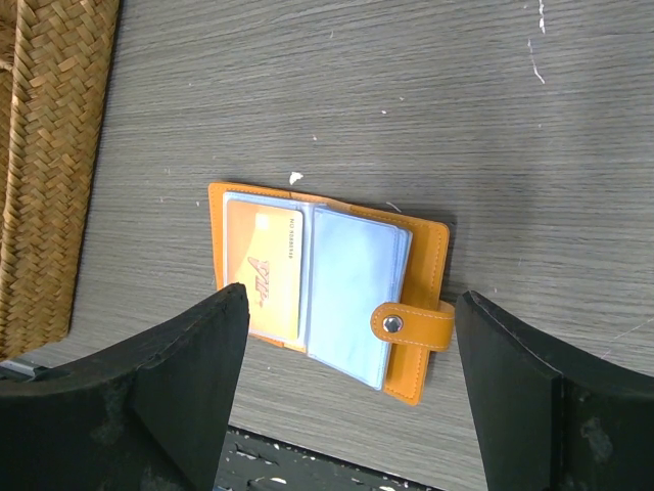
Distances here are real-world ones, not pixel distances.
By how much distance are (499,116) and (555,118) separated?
2.5 centimetres

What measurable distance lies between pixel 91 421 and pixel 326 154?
8.29 inches

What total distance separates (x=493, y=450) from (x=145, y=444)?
7.9cm

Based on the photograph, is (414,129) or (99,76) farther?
(99,76)

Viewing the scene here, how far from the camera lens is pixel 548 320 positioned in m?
0.216

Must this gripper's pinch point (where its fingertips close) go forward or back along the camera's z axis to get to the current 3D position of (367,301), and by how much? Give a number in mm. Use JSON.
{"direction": "forward", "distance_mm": 93}

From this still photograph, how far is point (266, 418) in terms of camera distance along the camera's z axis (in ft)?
1.080

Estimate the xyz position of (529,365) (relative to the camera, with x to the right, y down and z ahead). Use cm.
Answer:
(3.9, 2.3, 8.3)

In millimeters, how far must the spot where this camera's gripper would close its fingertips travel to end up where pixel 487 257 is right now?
107

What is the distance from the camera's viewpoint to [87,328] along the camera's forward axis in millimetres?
414

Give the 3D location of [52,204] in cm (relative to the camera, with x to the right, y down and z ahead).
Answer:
(-19.6, -3.0, 33.0)

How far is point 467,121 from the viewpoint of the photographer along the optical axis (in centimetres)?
21.5

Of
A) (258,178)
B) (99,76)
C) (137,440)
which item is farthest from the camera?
(99,76)

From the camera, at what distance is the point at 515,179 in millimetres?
209

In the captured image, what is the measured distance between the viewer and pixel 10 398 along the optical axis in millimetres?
51

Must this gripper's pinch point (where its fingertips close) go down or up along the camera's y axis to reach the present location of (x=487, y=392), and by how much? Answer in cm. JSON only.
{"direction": "down", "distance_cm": 2.0}

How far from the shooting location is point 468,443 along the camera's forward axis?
0.253 metres

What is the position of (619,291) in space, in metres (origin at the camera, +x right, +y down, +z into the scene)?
(0.138, 0.021, 0.197)

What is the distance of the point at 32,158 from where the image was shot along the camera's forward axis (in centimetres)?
30.1

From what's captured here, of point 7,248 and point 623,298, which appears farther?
point 7,248

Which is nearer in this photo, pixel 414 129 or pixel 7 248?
pixel 414 129

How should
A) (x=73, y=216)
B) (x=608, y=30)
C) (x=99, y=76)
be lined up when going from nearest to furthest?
(x=608, y=30), (x=99, y=76), (x=73, y=216)

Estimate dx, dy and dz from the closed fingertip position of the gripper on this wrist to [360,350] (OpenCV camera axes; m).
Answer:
(0.011, 0.042, 0.100)

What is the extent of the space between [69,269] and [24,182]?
0.096 metres

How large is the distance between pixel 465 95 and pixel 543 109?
1.46 inches

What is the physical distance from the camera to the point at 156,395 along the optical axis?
8.5cm

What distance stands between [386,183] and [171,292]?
198 mm
